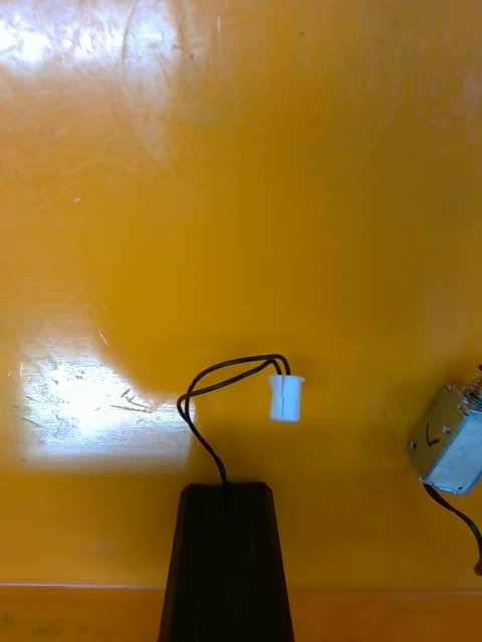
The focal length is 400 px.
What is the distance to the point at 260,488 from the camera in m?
0.096

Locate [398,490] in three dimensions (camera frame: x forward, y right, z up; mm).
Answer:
(97, 41, -44)

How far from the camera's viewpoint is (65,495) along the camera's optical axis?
0.102 metres

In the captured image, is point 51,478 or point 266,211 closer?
point 266,211

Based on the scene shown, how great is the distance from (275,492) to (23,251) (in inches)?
3.14

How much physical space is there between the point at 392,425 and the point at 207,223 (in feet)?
0.198

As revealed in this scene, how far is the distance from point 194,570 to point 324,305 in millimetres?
59

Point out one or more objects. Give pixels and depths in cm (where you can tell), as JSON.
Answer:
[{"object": "white plug", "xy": [286, 396], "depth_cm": 8.5}, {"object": "black cable", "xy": [206, 381]}]

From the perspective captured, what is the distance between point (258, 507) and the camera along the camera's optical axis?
91 millimetres

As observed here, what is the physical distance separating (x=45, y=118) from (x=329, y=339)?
0.062 metres

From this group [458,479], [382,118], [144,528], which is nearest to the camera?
[382,118]

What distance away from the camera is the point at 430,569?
111mm

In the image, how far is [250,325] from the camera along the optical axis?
0.077m

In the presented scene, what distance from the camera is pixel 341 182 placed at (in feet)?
0.210

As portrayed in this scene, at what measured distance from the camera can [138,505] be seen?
0.103 meters

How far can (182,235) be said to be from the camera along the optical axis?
69mm

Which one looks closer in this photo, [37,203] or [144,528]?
[37,203]

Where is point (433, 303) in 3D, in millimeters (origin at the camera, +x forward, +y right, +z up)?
(73, 38, 1)
